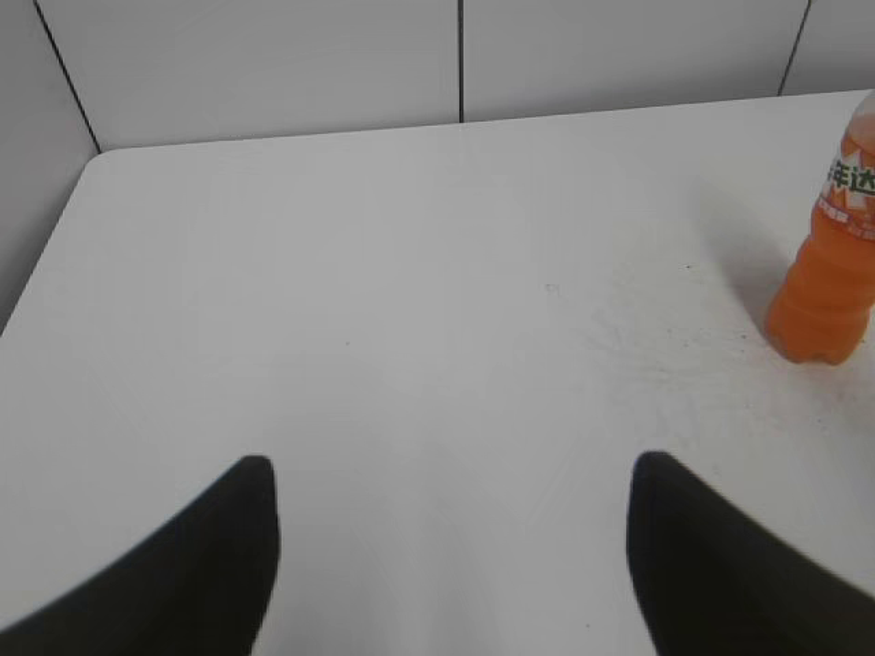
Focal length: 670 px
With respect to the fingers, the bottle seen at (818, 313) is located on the right.
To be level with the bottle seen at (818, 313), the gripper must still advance 0.32m.
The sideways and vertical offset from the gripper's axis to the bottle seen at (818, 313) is 0.25m to the right and 0.09m down.
